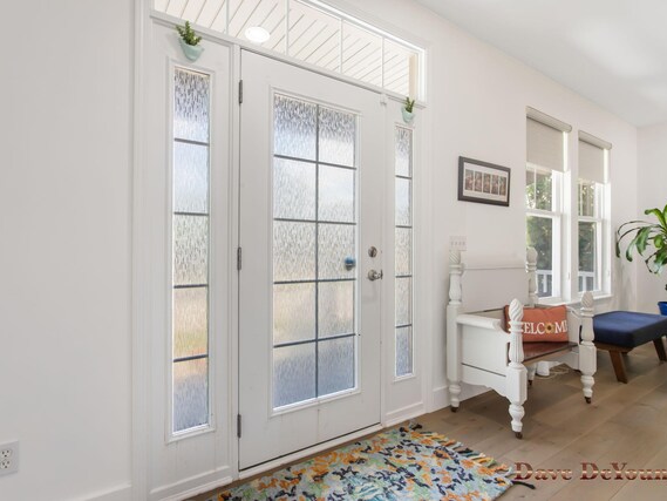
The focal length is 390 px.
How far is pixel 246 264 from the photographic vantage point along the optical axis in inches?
73.5

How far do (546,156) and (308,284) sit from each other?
9.93 feet

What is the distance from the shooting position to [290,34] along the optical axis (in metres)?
2.05

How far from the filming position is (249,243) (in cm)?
188

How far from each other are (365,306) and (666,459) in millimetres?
1717

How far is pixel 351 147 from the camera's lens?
7.49 feet

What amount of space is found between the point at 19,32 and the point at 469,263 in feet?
9.20

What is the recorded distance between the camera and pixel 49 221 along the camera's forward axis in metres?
1.40

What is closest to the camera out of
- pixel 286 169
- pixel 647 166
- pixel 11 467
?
pixel 11 467

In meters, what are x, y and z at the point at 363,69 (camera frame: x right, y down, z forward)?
(0.18, -1.11, 2.39)

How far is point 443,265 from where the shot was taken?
2.76m

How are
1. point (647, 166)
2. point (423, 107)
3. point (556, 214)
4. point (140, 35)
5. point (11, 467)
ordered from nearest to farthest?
point (11, 467), point (140, 35), point (423, 107), point (556, 214), point (647, 166)

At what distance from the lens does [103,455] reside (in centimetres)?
151

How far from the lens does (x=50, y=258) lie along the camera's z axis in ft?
4.60

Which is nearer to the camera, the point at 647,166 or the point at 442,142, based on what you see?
the point at 442,142

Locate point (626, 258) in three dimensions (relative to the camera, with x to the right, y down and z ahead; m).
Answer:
(3.67, 0.10, 5.00)

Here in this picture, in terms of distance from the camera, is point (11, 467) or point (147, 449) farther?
point (147, 449)

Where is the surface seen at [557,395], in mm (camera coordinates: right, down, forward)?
(1660, 1081, 2938)

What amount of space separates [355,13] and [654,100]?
13.3 ft

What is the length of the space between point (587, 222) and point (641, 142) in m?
1.71

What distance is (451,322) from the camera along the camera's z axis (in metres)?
2.68

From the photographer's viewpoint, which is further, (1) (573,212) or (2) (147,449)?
(1) (573,212)

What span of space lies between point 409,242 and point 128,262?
1.72 metres
